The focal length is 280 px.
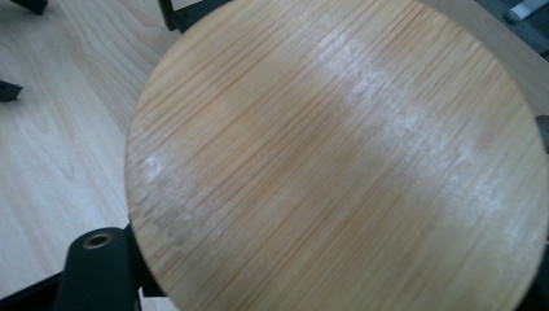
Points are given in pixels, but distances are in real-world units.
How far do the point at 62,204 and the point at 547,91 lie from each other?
48.2cm

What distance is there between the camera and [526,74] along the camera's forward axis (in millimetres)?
313

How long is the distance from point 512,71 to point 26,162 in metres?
0.477

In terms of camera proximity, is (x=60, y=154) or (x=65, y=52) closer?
(x=60, y=154)

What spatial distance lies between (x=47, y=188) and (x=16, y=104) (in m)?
0.081

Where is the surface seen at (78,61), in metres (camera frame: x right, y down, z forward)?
(-0.176, -0.085, 0.251)

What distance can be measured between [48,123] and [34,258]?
10.5 cm

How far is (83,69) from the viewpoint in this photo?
249mm

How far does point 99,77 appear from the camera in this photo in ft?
0.815

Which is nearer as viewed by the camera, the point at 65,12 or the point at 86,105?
the point at 86,105

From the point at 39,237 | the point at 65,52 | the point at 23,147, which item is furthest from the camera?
the point at 65,52

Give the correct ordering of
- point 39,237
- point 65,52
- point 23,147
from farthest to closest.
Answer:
point 65,52, point 23,147, point 39,237

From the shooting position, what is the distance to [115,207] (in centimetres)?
21.3

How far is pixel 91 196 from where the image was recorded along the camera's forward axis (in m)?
0.213

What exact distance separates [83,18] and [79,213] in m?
0.188

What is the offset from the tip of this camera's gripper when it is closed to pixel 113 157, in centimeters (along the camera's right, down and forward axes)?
(-13.8, -0.7, 11.3)

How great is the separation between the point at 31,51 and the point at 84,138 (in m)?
0.102

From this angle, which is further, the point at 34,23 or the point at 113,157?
the point at 34,23

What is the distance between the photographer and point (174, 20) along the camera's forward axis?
0.857 feet

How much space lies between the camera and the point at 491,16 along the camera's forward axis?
337 millimetres

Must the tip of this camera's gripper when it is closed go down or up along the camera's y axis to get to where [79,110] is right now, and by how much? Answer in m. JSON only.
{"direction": "up", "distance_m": 0.047}

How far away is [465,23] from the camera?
327mm

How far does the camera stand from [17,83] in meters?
0.237

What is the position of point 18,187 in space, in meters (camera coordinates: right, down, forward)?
(-0.190, 0.023, 0.209)

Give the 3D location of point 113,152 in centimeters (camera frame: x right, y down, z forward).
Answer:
(-13.0, -0.3, 22.7)

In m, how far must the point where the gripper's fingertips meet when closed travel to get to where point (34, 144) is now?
0.227
